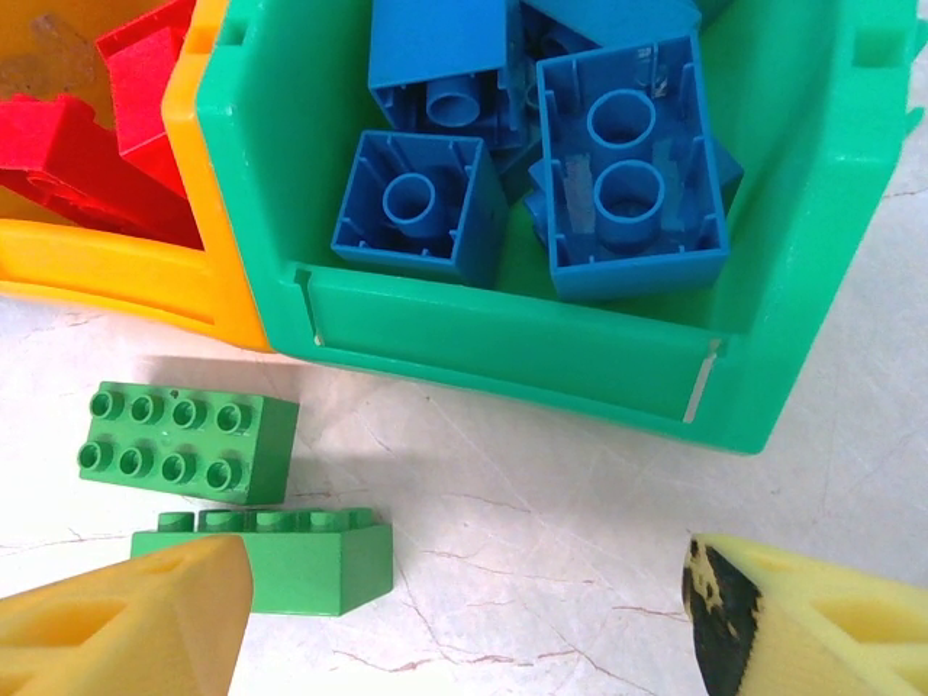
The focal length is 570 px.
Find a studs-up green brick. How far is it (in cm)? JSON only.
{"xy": [213, 445], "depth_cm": 16.7}
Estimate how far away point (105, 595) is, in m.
0.07
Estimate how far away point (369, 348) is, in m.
0.14
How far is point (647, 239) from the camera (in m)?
0.11
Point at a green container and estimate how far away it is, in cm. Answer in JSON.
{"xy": [806, 79], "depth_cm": 9.6}
